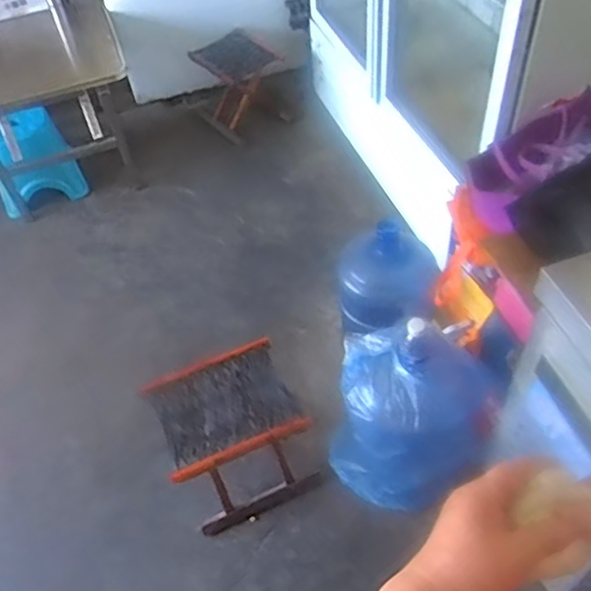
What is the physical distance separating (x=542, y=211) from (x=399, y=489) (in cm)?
67.3

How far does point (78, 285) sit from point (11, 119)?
2.150ft

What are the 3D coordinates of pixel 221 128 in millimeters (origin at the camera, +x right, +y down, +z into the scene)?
(-303, -686, 2472)

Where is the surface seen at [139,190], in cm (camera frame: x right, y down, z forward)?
(-58.7, -39.6, 227.3)

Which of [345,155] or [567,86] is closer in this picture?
[567,86]

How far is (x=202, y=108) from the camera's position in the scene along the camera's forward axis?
8.339 ft

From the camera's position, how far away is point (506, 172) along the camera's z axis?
4.086ft

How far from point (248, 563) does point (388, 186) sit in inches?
47.86

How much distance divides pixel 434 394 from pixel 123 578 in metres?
0.82

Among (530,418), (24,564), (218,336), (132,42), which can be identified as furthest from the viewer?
(132,42)

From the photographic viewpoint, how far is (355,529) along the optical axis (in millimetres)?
1428

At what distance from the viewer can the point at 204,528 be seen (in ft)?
4.60

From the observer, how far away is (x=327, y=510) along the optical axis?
1.44 metres

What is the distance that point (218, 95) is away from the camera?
8.274ft

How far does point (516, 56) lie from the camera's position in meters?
1.19

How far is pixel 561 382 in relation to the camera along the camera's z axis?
888 mm

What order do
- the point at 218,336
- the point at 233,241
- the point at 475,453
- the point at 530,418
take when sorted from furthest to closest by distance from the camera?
the point at 233,241, the point at 218,336, the point at 475,453, the point at 530,418

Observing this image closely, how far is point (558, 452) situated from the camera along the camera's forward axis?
3.162 feet

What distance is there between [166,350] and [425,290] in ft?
2.47

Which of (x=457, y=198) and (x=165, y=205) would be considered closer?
(x=457, y=198)

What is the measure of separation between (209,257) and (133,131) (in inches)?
26.46

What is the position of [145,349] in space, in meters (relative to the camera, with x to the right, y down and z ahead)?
(-0.429, 0.155, 1.723)
